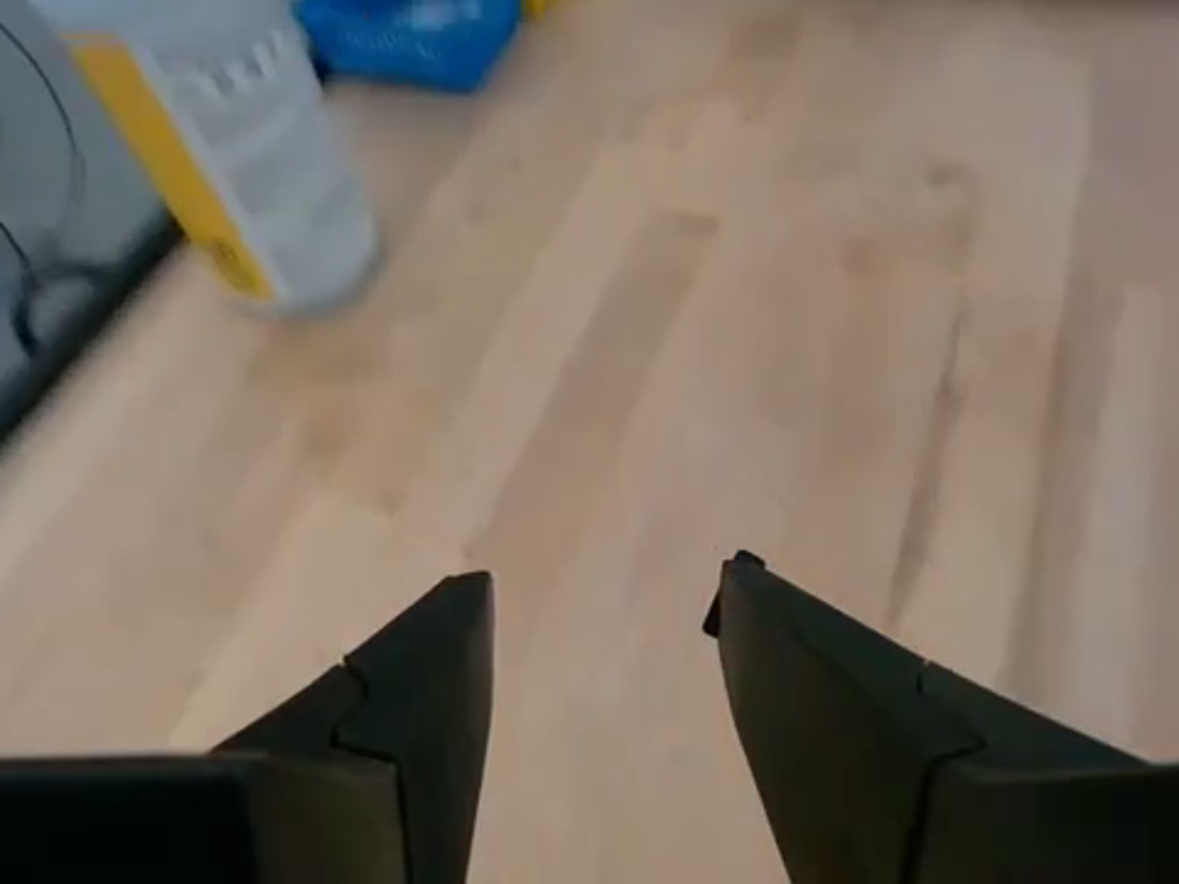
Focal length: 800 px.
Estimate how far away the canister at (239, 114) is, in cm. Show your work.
Real size ≈ 10.1 cm
Edges: (151, 174), (311, 67)
Apparent size = sqrt((311 - 151)^2 + (174 - 67)^2) = 192 px
Distance from the camera = focal length * real size / apparent size = 800 * 10.1 / 192 = 42.1 cm
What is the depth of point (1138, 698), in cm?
30.1
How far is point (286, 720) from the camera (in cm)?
6.5
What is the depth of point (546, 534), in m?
0.378
